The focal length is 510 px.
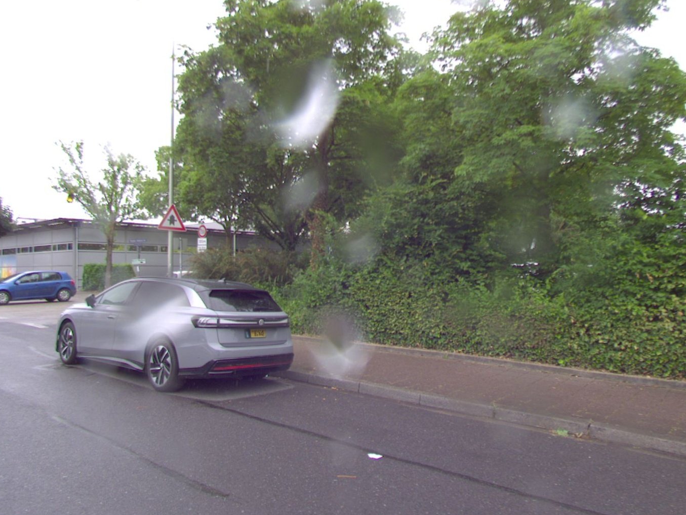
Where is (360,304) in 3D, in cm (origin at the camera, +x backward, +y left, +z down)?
(-1002, -34, 92)

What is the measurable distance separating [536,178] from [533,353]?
388 centimetres

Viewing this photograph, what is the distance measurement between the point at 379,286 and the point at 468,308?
181cm

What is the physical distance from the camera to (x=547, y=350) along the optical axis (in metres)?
7.77

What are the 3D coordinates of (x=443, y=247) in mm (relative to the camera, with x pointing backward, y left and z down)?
(-9465, -1883, -178)

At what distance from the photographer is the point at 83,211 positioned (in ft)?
95.6

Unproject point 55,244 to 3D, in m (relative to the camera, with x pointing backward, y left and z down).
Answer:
(-38.06, 21.80, -0.99)

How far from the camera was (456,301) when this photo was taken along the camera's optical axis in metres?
8.89

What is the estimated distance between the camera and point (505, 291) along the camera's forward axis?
844 cm

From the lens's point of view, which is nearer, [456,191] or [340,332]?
[456,191]

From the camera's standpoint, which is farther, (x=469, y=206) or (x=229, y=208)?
(x=229, y=208)

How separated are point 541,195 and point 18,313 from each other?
19.2m

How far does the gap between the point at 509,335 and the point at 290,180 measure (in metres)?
11.9

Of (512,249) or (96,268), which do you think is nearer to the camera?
(512,249)

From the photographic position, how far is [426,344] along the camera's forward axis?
9156 mm

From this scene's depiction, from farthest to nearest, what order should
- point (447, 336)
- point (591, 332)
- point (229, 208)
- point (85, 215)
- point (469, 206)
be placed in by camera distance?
point (85, 215) → point (229, 208) → point (469, 206) → point (447, 336) → point (591, 332)

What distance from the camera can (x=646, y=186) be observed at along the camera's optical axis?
7.74m

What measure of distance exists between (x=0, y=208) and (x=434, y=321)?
110 feet

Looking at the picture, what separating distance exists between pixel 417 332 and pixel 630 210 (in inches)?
156

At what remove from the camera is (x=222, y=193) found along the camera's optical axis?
1735 cm

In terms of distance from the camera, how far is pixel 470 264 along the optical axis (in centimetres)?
905

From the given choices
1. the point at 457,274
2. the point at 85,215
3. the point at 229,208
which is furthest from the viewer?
the point at 85,215

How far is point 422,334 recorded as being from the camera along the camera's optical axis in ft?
29.9
